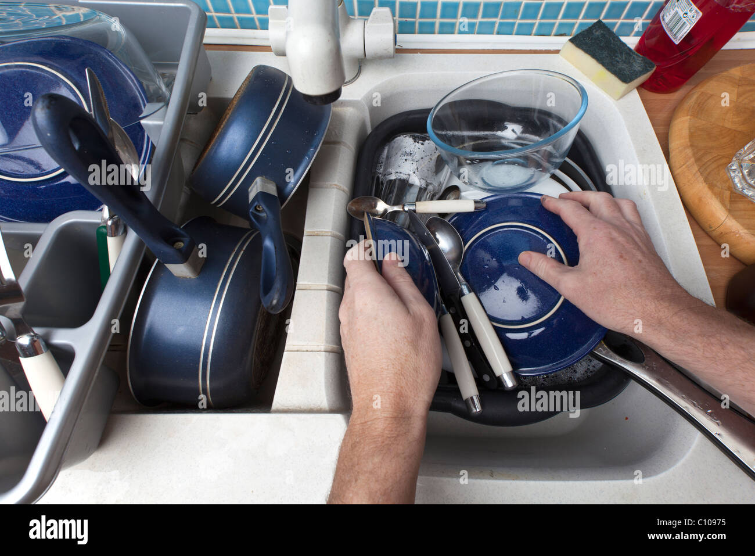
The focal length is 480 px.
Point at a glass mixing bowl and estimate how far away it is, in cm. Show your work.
Pixel: (507, 128)
Endpoints: (441, 150), (586, 101)
Apparent size = √((586 − 441)² + (150 − 101)²) = 153 px
True size ≈ 16.5 cm
Depth = focal length × true size / apparent size = 480 × 16.5 / 153 = 51.8 cm
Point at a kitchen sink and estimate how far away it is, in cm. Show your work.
Pixel: (317, 352)
Endpoints: (48, 495), (687, 236)
Apparent size = √((687 − 48)² + (495 − 236)²) = 689 px
True size ≈ 66.1 cm
Depth = focal length × true size / apparent size = 480 × 66.1 / 689 = 46.0 cm
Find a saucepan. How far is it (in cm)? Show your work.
Pixel: (181, 280)
Endpoints: (54, 94), (244, 398)
Apparent size = √((244 − 54)² + (398 − 94)²) = 358 px
True size ≈ 30.7 cm
Depth = focal length × true size / apparent size = 480 × 30.7 / 358 = 41.2 cm
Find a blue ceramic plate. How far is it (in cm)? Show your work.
Pixel: (520, 289)
Endpoints: (491, 197), (558, 369)
Apparent size = √((558 − 491)² + (369 − 197)²) = 185 px
True size ≈ 18.0 cm
Depth = focal length × true size / apparent size = 480 × 18.0 / 185 = 46.7 cm
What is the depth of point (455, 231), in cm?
49.4
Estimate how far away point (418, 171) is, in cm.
55.1
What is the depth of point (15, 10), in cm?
41.5
